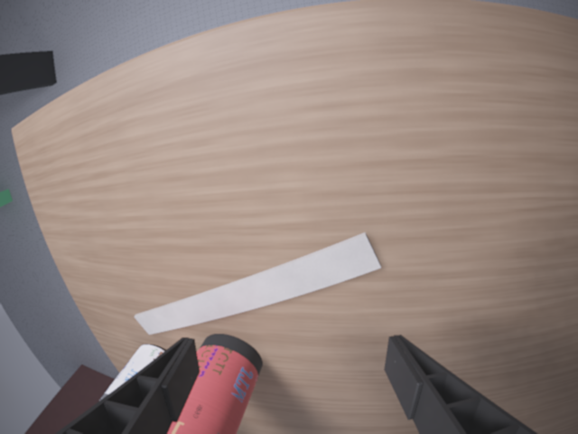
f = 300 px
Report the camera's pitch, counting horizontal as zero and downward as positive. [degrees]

~63°

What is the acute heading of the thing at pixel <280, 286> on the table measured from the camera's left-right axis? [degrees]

~30°

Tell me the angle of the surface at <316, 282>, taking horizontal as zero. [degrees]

~0°

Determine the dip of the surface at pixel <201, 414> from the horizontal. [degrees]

~90°

